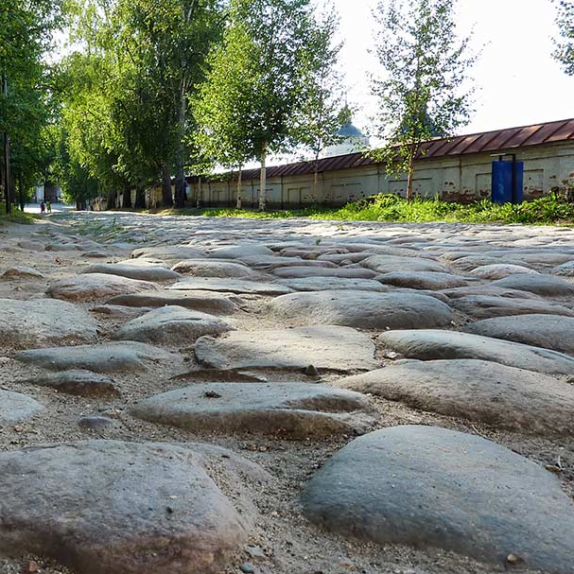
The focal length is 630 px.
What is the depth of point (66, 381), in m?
1.851
